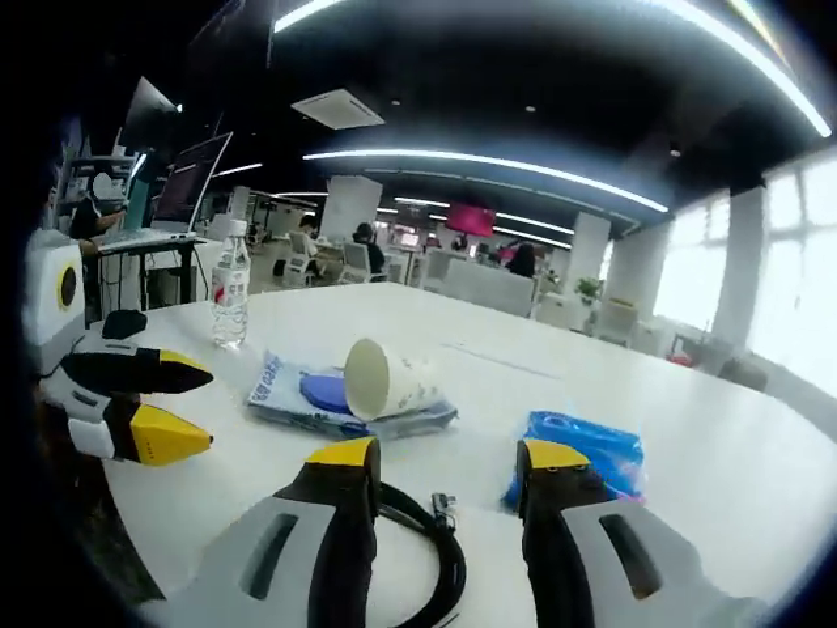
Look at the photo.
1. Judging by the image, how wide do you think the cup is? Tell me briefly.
Roughly 0.086 m.
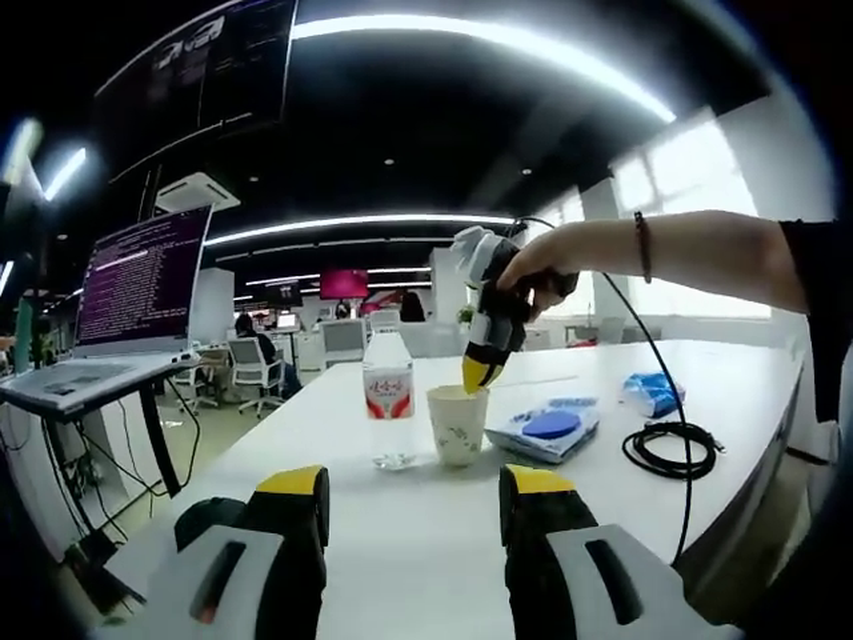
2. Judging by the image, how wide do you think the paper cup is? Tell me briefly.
Roughly 0.057 m.
